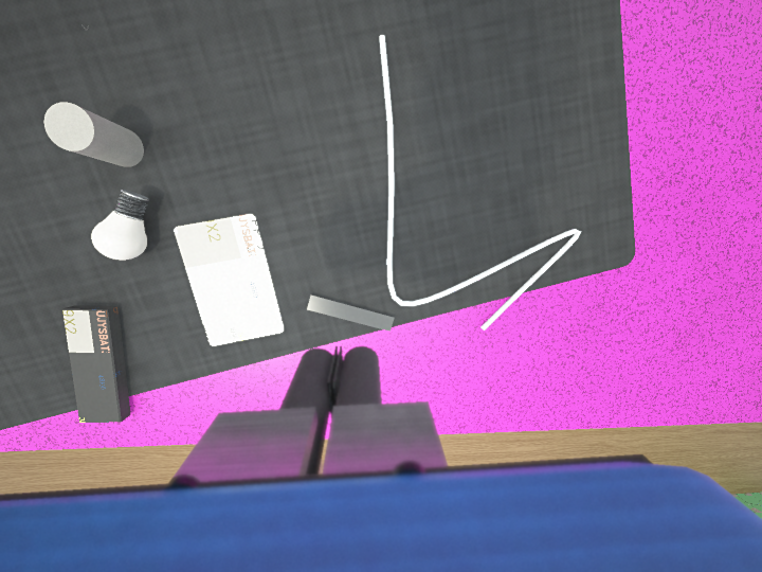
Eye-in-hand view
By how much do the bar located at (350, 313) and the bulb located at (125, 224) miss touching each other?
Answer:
10.7 centimetres
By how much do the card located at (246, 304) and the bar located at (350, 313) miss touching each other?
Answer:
2.0 centimetres
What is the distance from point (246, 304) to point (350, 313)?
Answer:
7.5 centimetres
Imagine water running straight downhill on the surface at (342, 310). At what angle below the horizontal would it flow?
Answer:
1°
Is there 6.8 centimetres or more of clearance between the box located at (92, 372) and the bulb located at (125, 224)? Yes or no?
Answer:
No
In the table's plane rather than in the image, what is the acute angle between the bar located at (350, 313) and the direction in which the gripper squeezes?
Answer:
19°
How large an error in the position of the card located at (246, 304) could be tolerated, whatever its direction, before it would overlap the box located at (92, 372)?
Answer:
5.1 centimetres
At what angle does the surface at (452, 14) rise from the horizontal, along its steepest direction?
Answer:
0°
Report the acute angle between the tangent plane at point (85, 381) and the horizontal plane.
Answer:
0°
